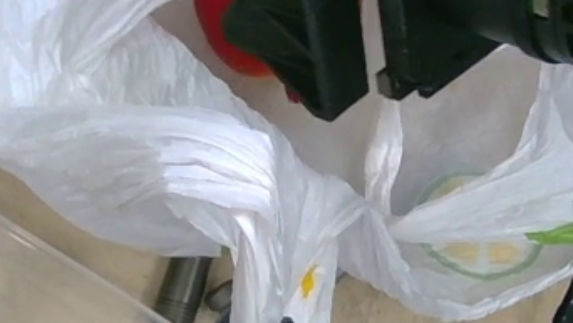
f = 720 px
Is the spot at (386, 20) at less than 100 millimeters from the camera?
No
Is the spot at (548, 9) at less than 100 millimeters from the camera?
No
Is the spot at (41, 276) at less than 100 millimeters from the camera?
No
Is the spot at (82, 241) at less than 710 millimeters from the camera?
Yes
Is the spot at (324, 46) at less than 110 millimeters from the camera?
No
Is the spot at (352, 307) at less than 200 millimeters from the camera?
No
